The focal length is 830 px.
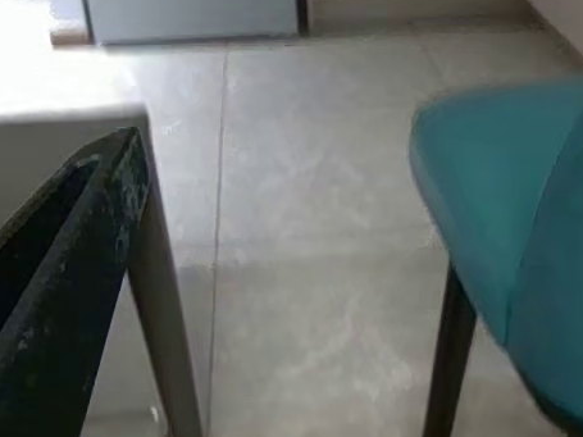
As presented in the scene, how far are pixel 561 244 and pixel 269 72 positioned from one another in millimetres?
1959

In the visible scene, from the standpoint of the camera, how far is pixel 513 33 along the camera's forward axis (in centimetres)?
242.4

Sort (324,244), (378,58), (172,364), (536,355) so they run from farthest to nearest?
(378,58) > (324,244) > (172,364) > (536,355)

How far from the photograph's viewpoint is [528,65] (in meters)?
2.226

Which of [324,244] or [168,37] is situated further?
[168,37]

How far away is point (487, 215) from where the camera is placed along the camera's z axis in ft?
1.768

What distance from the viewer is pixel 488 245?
51.8 centimetres

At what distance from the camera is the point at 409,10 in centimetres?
258.0

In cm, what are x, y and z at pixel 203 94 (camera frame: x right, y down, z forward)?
(-22.3, -32.9, 221.3)

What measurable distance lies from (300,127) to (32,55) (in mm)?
956

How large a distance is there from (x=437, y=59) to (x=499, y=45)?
0.704ft

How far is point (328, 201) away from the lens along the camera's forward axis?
67.48 inches

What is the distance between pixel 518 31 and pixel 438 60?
33.5cm

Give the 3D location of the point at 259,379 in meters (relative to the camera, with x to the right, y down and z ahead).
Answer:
(-0.043, 0.246, 1.296)

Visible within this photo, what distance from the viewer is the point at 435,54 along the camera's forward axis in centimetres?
233.2

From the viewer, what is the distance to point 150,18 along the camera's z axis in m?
2.505

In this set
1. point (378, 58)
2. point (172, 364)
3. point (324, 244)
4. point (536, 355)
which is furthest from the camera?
point (378, 58)

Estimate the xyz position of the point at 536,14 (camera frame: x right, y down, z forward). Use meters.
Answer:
(0.771, -0.642, 2.491)

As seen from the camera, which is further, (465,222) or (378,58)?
(378,58)

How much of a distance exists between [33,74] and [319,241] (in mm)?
1177

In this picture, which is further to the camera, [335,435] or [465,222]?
[335,435]

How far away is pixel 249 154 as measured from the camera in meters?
1.911

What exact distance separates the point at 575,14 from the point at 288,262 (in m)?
1.123
